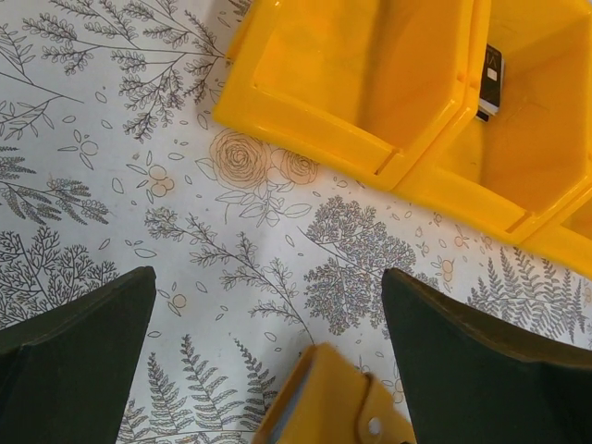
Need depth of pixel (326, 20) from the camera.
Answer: about 11.1 in
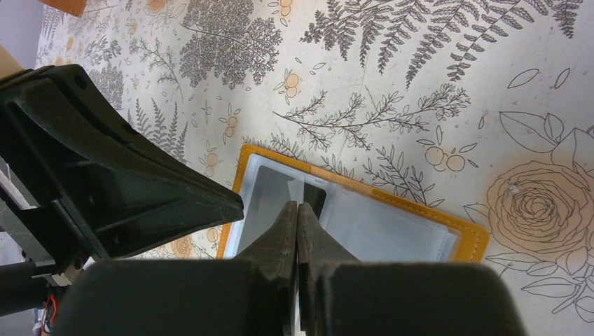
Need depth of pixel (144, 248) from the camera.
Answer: about 6.9 in
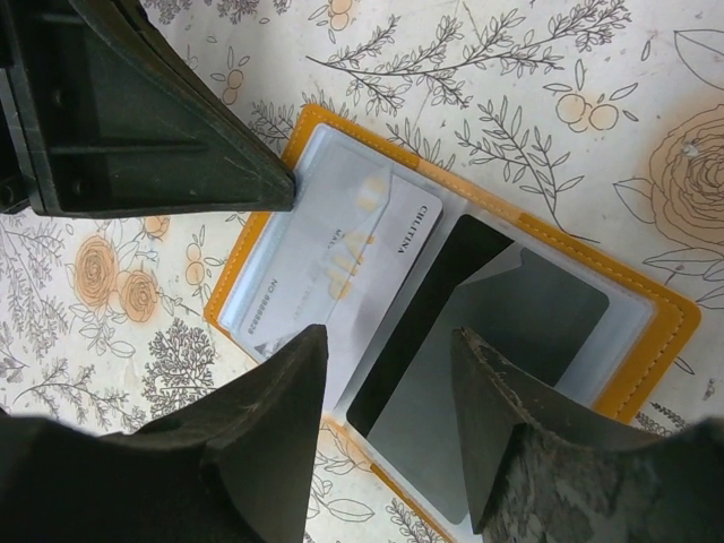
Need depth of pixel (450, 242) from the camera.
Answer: about 6.3 in
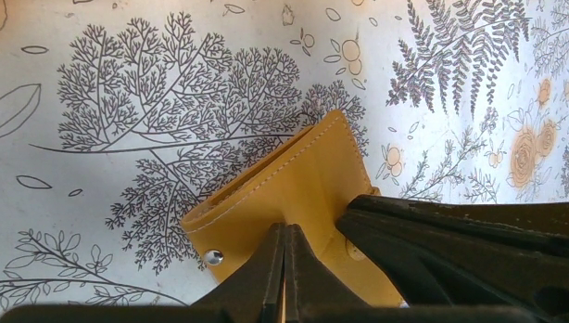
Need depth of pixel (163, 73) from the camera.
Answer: about 5.3 in
